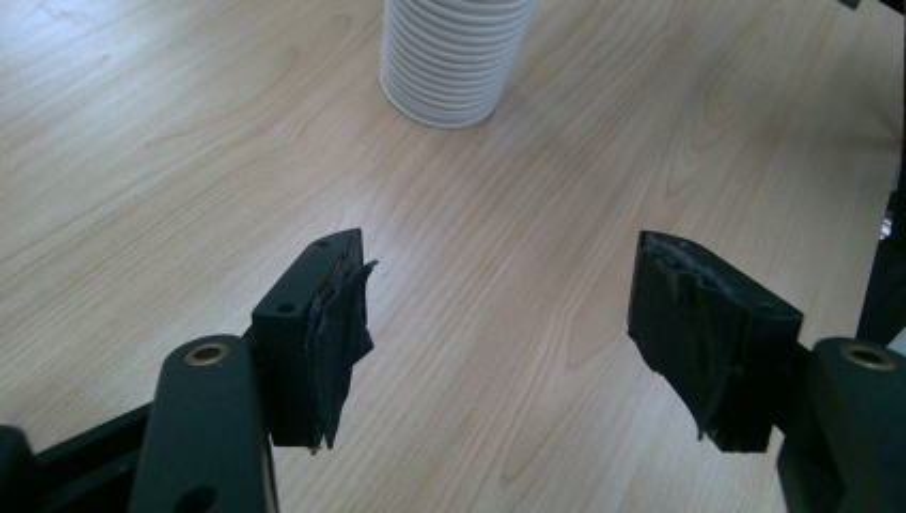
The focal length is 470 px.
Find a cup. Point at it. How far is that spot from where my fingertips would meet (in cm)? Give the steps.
Where the fingertips would meet: pixel (492, 287), depth: about 11.4 cm
Cup: pixel (451, 45), depth: about 21.8 cm
Ahead = object depth - fingertip depth = 21.8 - 11.4 = 10.4 cm
Right of the fingertips: about -1.0 cm
Down from the fingertips: about -10.7 cm
Distance = sqrt(ahead^2 + right^2 + down^2) = sqrt(10.4^2 + (-1.0)^2 + (-10.7)^2) = 15.0 cm
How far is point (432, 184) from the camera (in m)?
0.24
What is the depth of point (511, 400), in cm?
20.4
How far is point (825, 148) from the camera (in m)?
0.32
